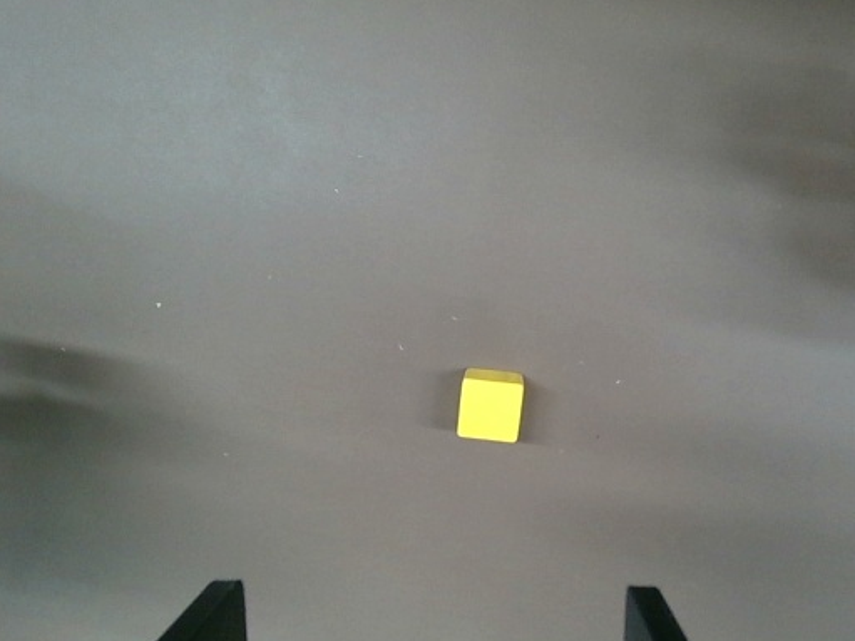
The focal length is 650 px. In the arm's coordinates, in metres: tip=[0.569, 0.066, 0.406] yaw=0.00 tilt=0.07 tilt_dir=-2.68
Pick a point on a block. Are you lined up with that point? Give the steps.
Block: pixel (492, 404)
Where the gripper would land: (496, 365)
Offset right in the image ≈ -0.002 m
Offset up in the image ≈ -0.024 m
Image right, in the arm's axes = (cos(yaw), sin(yaw)) = (cos(0.00), sin(0.00)) = (1.000, 0.000)
Image up, in the arm's axes = (-sin(yaw), cos(yaw)) = (0.000, 1.000)
Move = offset right * image right + offset up * image up = -0.002 * (1.000, 0.000) + (-0.024) * (0.000, 1.000) = (-0.002, -0.024) m
Goal = tip + move = (0.569, 0.066) + (-0.002, -0.024) = (0.567, 0.042) m
Distance to move = sqrt((-0.002)^2 + (-0.024)^2) = 0.024 m
Lined up (within 0.02 m)? 0.024 >= 0.02, so no
